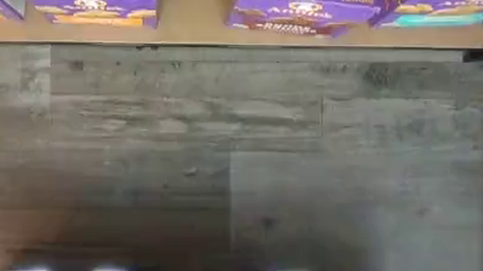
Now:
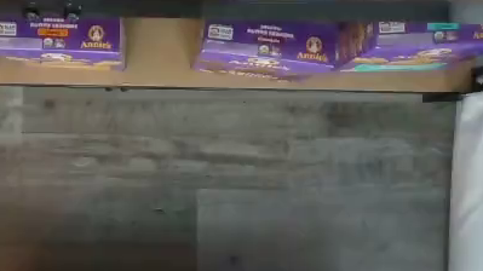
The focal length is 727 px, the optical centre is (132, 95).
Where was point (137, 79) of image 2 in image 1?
[169, 35]
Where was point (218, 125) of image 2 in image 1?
[251, 85]
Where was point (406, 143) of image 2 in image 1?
[446, 103]
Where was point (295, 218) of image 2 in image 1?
[332, 181]
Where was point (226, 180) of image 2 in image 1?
[260, 142]
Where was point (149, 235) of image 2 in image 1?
[180, 198]
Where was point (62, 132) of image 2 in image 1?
[91, 93]
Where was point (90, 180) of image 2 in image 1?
[119, 143]
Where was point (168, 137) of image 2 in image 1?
[200, 98]
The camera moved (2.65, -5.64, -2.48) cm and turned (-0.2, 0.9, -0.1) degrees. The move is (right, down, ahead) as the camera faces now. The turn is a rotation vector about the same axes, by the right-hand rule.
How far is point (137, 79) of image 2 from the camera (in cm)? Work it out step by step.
Match in image 1: (169, 35)
Lens distortion: small
Without the rotation = (169, 35) rotated by (0.2, -0.9, 0.1) degrees = (158, 33)
Parallax in y = 33 - 79 = -46 px
Pixels from centre = 33 - 95 = -62 px
Depth = (focal length × move down - pixels from centre × move ahead) / parallax = (727 × (-5.64) - (-62) × (-2.48)) / (-46) = (-4100.28 - 153.76) / (-46) = -4254.04 / (-46) = 92.5 cm
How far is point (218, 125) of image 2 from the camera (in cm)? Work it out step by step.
Match in image 1: (251, 85)
Lens distortion: small
Without the rotation = (251, 85) rotated by (0.2, -0.9, 0.1) degrees = (239, 83)
Parallax in y = 83 - 125 = -42 px
Pixels from centre = 83 - 95 = -12 px
Depth = (focal length × move down - pixels from centre × move ahead) / parallax = (727 × (-5.64) - (-12) × (-2.48)) / (-42) = (-4100.28 - 29.76) / (-42) = -4130.04 / (-42) = 98.3 cm
